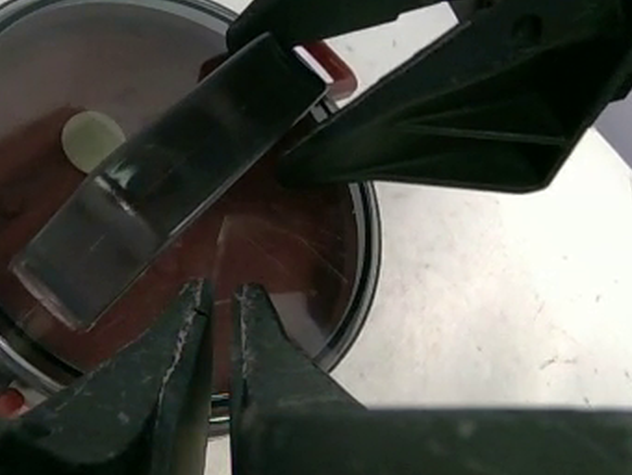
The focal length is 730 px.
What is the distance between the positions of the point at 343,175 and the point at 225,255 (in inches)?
1.60

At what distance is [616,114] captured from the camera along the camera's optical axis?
67.0 centimetres

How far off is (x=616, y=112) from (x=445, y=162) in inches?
20.31

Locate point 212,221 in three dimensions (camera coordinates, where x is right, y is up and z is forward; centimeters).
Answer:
(-3.0, 0.5, 20.5)

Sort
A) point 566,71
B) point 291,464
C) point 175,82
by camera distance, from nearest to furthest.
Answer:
point 291,464 → point 566,71 → point 175,82

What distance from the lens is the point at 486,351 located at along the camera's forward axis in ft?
1.513

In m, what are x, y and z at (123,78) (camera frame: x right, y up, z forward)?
(-0.062, 0.051, 0.227)

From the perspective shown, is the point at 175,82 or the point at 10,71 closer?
the point at 10,71

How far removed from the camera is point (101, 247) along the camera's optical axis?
165mm

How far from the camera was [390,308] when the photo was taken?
433 mm

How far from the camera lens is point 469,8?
0.241 m

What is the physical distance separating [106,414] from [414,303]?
14.74 inches

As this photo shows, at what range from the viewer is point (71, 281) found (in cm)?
16.5

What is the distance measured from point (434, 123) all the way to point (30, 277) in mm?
109

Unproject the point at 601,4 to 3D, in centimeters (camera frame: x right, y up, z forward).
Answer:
(5.8, 4.8, 15.3)

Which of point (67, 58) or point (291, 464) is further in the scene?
point (67, 58)

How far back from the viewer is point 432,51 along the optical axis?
0.594 feet

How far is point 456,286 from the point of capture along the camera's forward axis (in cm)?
46.9

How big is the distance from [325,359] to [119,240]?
0.074 metres

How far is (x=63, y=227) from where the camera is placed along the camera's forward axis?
0.164m

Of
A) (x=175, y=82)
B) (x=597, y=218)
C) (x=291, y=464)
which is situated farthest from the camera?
(x=597, y=218)

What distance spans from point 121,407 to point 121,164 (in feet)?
0.306

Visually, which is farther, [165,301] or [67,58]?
[67,58]
